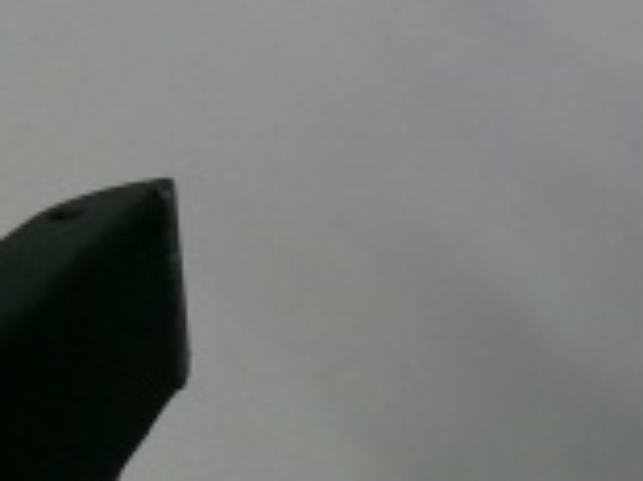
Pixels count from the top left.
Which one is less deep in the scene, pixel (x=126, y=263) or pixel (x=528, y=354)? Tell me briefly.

For pixel (x=126, y=263) versus pixel (x=528, y=354), closer to the camera is pixel (x=126, y=263).

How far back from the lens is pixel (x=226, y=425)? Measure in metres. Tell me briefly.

Pixel (x=226, y=425) appears at a camera distance of 0.209 m.

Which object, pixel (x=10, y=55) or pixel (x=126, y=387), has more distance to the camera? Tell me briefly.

Between pixel (x=10, y=55) and pixel (x=126, y=387), the object deeper in the scene is pixel (x=10, y=55).

